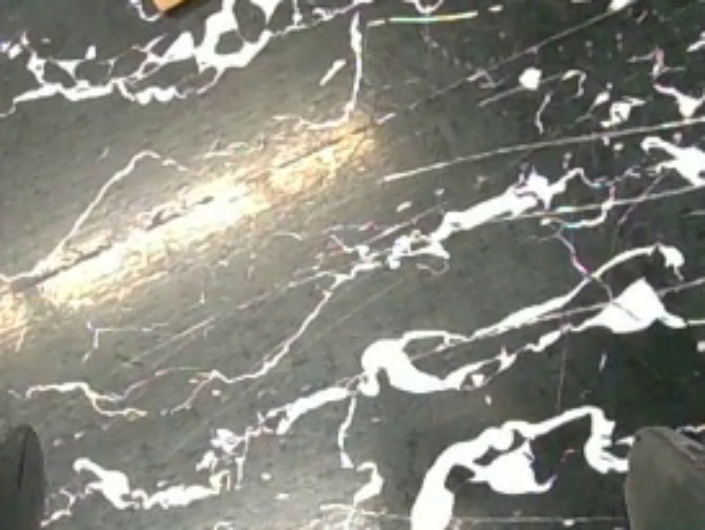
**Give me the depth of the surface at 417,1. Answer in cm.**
33.8

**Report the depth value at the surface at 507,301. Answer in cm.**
31.6

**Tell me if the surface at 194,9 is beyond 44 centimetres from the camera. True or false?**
False

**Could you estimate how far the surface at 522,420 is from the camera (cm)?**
30.9

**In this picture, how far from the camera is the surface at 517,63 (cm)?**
32.8

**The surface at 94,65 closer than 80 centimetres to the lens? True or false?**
True

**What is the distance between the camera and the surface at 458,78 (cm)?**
33.1

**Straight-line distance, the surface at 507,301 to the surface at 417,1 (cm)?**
10.4

